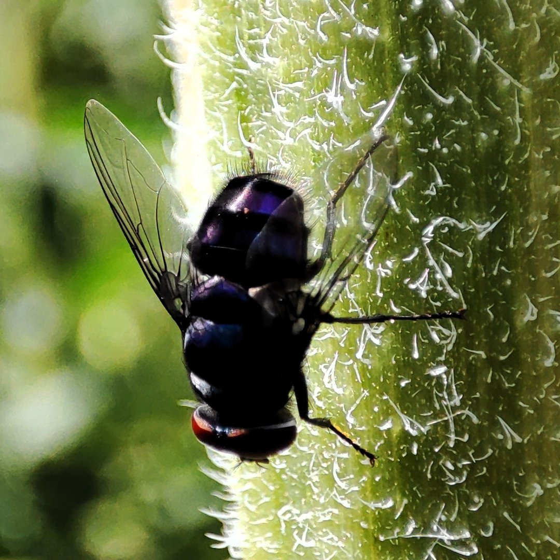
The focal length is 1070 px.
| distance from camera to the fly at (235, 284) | 1.1 in. |
